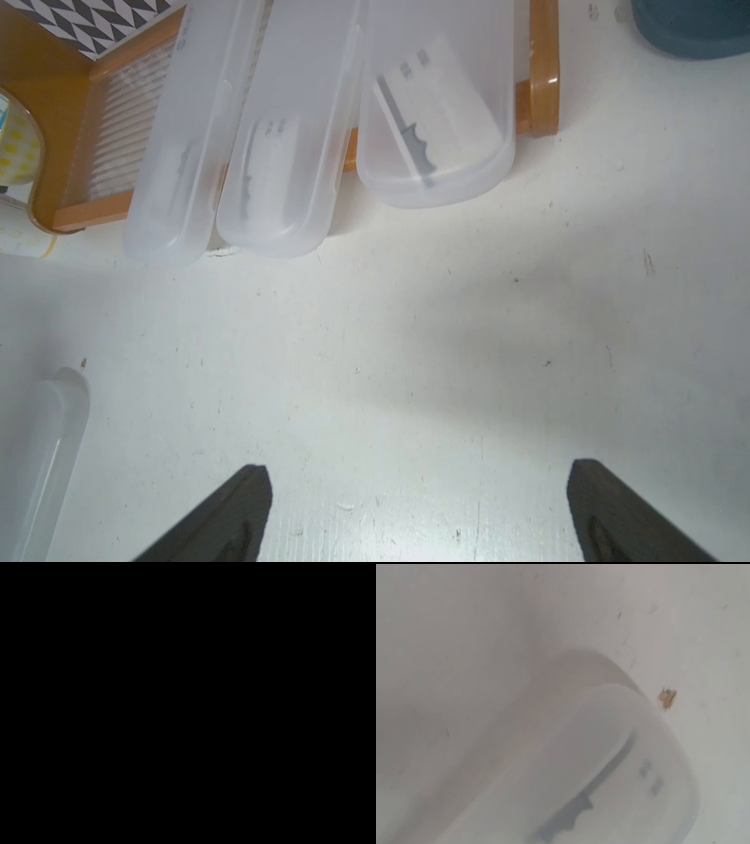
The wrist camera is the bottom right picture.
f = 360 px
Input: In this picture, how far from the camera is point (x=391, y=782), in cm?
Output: Maybe 12.9 cm.
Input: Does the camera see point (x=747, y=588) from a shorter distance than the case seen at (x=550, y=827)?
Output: Nope
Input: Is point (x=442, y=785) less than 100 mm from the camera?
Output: Nope
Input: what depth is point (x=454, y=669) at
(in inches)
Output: Depth: 5.5 in.
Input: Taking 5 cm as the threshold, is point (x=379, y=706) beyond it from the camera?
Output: Yep
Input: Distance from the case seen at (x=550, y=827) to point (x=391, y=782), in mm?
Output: Close to 69 mm.
